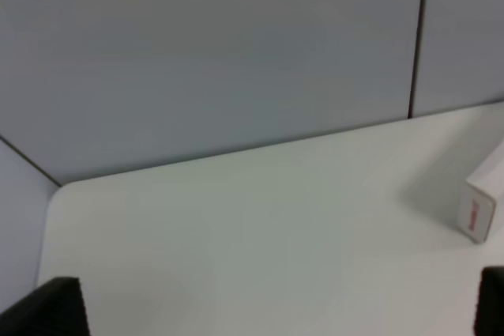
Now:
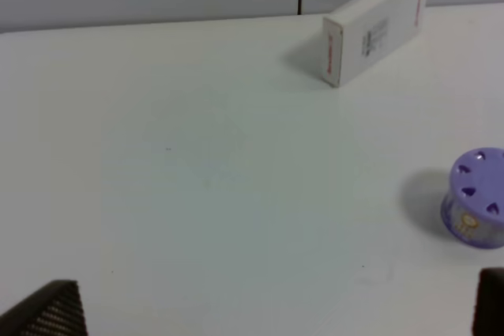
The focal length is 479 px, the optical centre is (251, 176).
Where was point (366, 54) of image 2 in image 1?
out of view
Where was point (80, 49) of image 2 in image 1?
[142, 205]
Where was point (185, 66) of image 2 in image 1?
[270, 222]
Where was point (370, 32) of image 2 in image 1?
out of view
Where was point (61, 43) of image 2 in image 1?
[118, 197]
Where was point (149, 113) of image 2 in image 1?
[239, 311]
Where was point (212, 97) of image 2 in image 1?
[314, 278]
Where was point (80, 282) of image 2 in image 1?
out of view
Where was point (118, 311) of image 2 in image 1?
out of view
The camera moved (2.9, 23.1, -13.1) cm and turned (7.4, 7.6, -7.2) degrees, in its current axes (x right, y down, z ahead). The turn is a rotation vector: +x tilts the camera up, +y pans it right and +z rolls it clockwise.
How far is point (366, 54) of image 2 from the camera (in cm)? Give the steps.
Same point in image 1: out of view, so can't triangulate
Depth ≈ 54.0 cm
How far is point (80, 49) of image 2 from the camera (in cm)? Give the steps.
Same point in image 1: (142, 205)
Lens distortion: small
Corrected for the turn = (142, 205) rotated by (-7.4, -7.6, 7.2) degrees = (64, 251)
Shift in y = 251 - 49 = 202 px
Pixels from centre = 251 - 176 = 75 px
Depth = (focal length × move down - pixels from centre × move ahead) / shift = (479 × 23.1 - 75 × (-13.1)) / 202 = (11064.9 - (-982.5)) / 202 = 12047.4 / 202 = 59.6 cm
